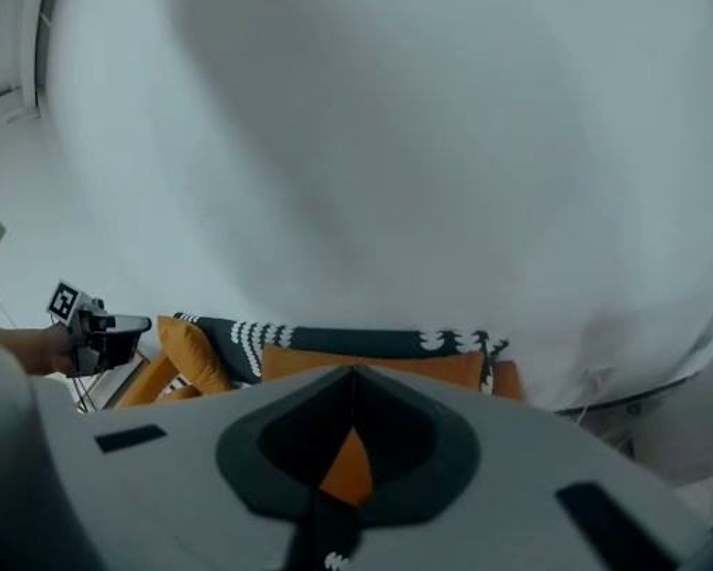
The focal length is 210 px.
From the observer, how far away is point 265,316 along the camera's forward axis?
2.042ft

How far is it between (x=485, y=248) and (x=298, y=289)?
38.1 centimetres

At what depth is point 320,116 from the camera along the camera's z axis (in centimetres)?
22.1

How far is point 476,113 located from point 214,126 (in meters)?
0.394

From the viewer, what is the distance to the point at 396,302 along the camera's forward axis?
40.3 centimetres

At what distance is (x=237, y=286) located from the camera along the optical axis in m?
0.564

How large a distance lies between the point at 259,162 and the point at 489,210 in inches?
13.69

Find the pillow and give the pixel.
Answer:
(382, 365)

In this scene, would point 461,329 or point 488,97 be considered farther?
point 461,329

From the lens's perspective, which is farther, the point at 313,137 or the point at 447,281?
the point at 447,281

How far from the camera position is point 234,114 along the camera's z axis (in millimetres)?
242

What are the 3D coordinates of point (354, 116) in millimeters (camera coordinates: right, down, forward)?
(-2, -204, 211)

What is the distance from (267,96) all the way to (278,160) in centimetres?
9.4

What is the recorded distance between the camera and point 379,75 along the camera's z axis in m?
0.171

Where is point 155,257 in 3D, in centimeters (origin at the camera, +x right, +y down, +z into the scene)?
(-83.2, -9.6, 68.1)

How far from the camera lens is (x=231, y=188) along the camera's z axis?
0.339 m

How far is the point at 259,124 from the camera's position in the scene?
246mm

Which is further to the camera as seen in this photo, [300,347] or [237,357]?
[237,357]
